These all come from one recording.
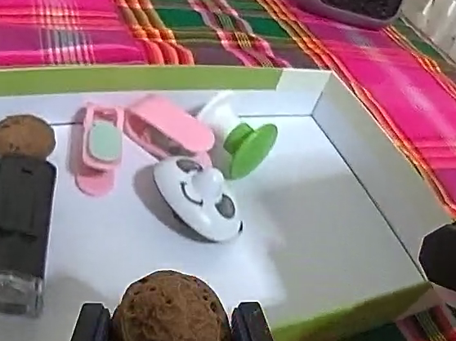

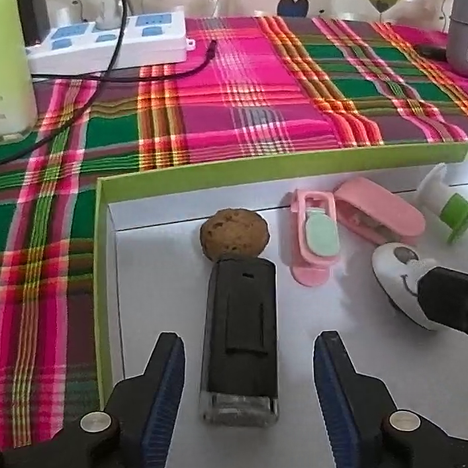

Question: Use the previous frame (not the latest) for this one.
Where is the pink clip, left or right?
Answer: left

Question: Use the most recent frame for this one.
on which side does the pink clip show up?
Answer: right

